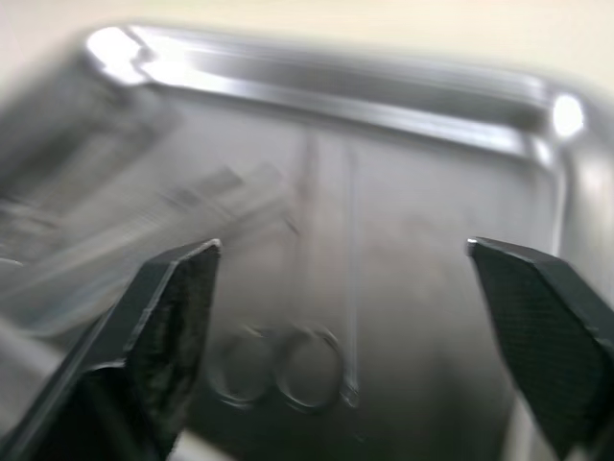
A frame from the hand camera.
Depth estimate for point (563, 165), please. Give it in inches. Tell me briefly. Answer: 6.0 inches from the camera.
If I'm looking through this camera, how far away is point (175, 258)? Give it in inches. Tell me briefly. Answer: 2.9 inches from the camera.
How far back from the lens is point (298, 162)? Give it in inches. Tell me briefly. Answer: I'd estimate 7.3 inches.
What is the depth value of point (274, 337)? Give it in inches. Tell me briefly. Answer: 5.2 inches or so.
What depth would a depth sensor at the camera report for point (226, 107)? Give it in inches. Tell me briefly. Answer: 8.7 inches from the camera.
So how far is point (105, 181) from point (274, 337)? Give it in inches. Tell me briefly. Answer: Best guess: 5.3 inches.
